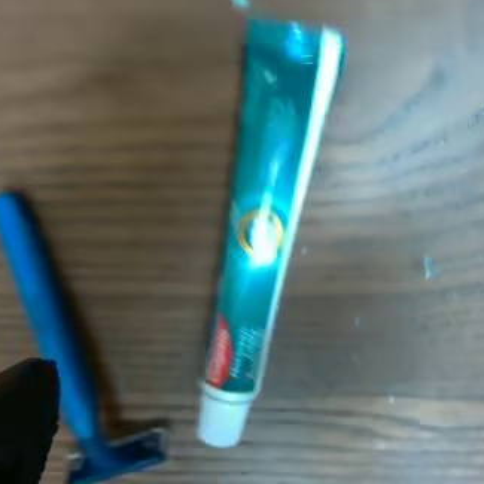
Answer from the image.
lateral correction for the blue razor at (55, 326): left
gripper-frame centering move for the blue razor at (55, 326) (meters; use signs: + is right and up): -0.079, -0.038
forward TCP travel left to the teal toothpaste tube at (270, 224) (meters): 0.073
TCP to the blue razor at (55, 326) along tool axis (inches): 2.6
